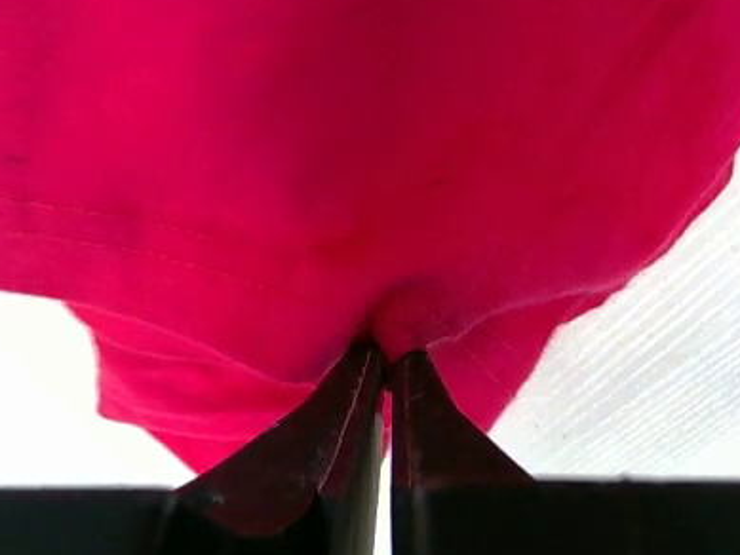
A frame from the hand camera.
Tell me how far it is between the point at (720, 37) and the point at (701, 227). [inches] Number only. 2.8
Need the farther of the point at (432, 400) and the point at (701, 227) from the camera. point at (701, 227)
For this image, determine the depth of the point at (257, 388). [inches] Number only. 7.2
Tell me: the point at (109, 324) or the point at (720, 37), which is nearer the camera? point at (720, 37)
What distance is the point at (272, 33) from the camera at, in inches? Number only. 4.9
